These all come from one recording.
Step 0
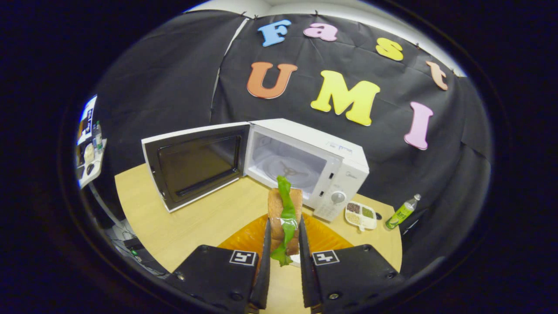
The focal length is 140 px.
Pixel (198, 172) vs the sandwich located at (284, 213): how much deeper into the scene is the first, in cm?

Roughly 26.1 centimetres

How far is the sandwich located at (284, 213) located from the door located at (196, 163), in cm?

Roughly 35.3 centimetres

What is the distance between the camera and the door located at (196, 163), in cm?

Roughly 36.3 centimetres

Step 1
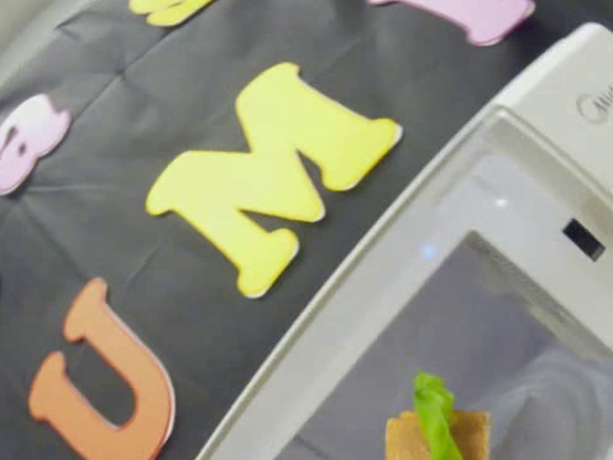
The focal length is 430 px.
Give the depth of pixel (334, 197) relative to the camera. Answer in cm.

Roughly 63.3 centimetres

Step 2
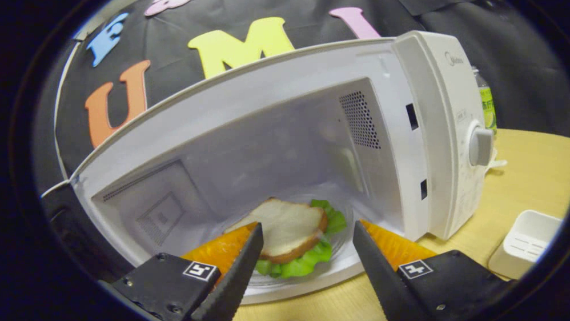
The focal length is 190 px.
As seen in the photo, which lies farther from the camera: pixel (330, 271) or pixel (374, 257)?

Pixel (330, 271)

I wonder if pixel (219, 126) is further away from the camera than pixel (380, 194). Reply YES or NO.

NO

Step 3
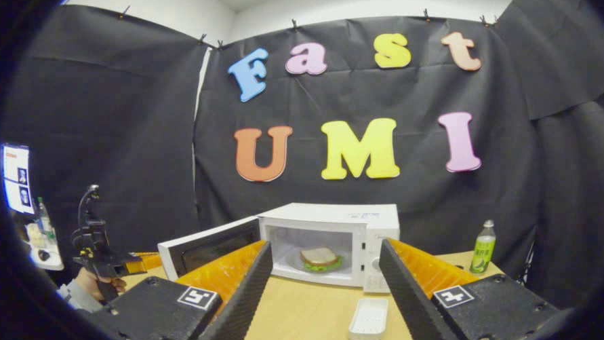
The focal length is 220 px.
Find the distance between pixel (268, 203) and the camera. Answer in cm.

Roughly 106.6 centimetres

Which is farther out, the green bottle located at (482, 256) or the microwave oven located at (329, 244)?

The microwave oven

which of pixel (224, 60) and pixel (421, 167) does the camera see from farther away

Pixel (224, 60)

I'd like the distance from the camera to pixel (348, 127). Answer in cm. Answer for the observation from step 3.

Roughly 100.8 centimetres

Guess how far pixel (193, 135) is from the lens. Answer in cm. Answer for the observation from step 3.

Roughly 111.4 centimetres

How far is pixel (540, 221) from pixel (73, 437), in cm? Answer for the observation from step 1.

Roughly 76.7 centimetres

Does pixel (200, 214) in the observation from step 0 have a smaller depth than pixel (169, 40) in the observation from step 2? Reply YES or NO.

YES

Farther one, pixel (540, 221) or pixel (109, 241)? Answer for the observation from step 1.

Pixel (109, 241)

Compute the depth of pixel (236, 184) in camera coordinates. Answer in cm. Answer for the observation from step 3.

Roughly 109.4 centimetres

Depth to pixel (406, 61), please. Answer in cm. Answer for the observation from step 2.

Roughly 10.1 centimetres

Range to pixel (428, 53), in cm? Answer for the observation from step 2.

Roughly 8.2 centimetres

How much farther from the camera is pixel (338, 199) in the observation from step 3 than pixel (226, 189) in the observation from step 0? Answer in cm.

49.6 centimetres

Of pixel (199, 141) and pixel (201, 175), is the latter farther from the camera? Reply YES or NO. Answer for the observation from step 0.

YES

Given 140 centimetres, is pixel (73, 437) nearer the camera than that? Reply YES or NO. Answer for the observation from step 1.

YES

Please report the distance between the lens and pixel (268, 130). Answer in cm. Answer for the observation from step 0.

Roughly 47.4 centimetres

